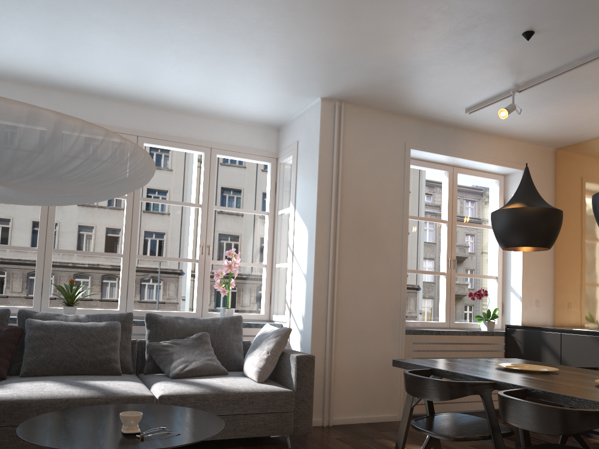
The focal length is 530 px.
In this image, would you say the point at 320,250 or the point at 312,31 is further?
the point at 320,250

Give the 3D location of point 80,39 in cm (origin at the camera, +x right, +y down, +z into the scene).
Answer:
(-153, -129, 379)

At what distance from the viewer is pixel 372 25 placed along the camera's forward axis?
11.3 ft

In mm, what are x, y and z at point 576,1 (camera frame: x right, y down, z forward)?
(1563, -1256, 3093)

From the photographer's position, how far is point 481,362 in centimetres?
348

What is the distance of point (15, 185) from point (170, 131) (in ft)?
9.78

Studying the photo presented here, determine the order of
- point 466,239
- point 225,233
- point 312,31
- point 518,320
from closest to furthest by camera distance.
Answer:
point 312,31, point 518,320, point 225,233, point 466,239

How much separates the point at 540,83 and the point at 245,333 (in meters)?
3.18

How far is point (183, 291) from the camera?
56.0 metres

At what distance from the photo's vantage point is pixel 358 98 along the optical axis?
15.2 feet

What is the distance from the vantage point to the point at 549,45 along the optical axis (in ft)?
11.8

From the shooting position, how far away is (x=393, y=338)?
4695 mm

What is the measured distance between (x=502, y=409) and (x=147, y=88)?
3.78 metres

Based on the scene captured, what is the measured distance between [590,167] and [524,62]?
211 centimetres

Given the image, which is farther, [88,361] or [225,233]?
[225,233]

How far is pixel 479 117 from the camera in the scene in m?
4.97

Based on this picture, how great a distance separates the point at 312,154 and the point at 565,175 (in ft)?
9.38

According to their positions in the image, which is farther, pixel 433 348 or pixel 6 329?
pixel 433 348

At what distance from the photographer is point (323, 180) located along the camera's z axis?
4574mm

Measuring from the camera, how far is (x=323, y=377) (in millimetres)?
4366

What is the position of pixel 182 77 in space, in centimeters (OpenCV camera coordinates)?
(-94, -118, 435)

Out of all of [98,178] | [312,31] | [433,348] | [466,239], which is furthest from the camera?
[466,239]

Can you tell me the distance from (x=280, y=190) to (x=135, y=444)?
16639mm
